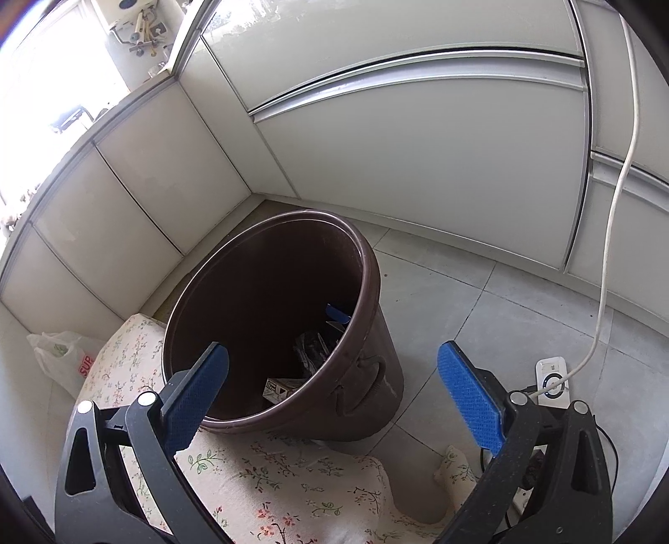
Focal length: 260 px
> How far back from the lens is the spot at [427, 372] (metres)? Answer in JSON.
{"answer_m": 0.403}
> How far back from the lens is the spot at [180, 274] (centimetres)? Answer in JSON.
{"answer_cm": 97.4}
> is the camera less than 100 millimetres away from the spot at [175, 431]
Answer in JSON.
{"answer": true}
